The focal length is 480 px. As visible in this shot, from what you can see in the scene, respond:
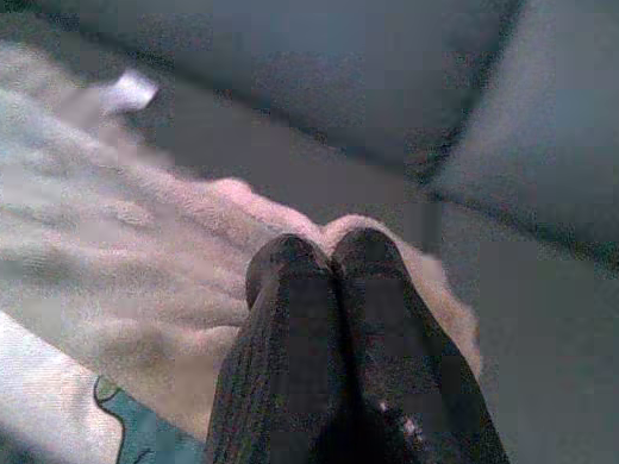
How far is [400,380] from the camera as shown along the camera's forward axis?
0.059 m

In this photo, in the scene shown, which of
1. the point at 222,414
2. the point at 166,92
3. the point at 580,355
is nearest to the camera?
the point at 222,414

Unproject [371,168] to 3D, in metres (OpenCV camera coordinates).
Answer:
(0.069, -0.071, 0.532)

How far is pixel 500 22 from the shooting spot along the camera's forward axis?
50.5 cm

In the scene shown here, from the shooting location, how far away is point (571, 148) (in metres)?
0.500

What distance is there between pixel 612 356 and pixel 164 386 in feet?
1.470

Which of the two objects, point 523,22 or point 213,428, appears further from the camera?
point 523,22

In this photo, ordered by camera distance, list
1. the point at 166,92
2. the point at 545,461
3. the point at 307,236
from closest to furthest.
the point at 307,236, the point at 545,461, the point at 166,92

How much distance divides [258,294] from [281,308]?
1.3 centimetres

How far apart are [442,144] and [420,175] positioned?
0.041 m

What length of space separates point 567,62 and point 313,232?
491 mm

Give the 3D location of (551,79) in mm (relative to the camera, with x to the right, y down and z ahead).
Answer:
(250, -158, 497)

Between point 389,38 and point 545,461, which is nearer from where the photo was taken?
point 545,461

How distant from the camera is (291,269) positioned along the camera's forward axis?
7.9 centimetres

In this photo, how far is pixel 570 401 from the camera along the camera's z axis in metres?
0.373

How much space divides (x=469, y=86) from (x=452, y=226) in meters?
0.156

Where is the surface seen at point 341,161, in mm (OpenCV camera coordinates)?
(34, -77, 517)

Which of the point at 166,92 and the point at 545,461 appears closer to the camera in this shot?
the point at 545,461

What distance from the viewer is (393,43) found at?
50.3 cm

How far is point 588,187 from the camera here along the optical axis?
1.660ft

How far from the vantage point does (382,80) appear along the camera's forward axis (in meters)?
0.513

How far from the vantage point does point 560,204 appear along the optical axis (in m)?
0.517

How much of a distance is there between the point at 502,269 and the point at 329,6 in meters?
0.320
